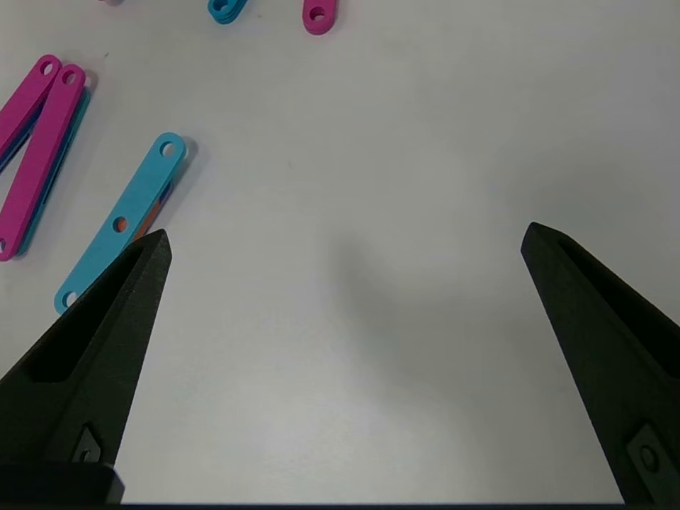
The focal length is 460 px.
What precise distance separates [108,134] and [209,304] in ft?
0.425

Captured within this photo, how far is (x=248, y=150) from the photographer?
257 millimetres

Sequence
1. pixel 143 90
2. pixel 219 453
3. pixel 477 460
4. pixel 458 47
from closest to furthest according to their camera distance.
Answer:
pixel 477 460 → pixel 219 453 → pixel 458 47 → pixel 143 90

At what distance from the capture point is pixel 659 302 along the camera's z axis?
208 millimetres

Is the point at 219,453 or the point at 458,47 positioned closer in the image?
the point at 219,453

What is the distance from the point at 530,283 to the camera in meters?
0.218

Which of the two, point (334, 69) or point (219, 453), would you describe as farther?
point (334, 69)

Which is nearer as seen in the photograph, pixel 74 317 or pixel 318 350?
pixel 74 317

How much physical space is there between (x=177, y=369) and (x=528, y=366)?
0.567 ft

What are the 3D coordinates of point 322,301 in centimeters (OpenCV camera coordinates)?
(-0.9, 2.3, 23.2)

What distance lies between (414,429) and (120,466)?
0.154 meters

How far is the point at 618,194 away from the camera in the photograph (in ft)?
0.721

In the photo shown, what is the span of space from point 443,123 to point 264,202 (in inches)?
4.01

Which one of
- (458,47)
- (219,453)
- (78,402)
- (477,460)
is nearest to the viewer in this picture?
(78,402)

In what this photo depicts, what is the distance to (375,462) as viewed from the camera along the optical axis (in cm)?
21.3

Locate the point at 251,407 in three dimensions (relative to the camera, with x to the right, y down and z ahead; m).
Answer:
(-0.045, 0.077, 0.228)

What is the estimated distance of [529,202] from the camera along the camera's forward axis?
226 mm

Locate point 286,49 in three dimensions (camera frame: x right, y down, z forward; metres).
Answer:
(-0.031, -0.118, 0.266)

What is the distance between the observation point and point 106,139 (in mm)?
277

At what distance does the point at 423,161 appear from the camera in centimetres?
23.9

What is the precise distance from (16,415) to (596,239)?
0.743ft

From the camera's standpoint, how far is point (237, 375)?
23.2 cm

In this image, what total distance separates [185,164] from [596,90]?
0.218 m
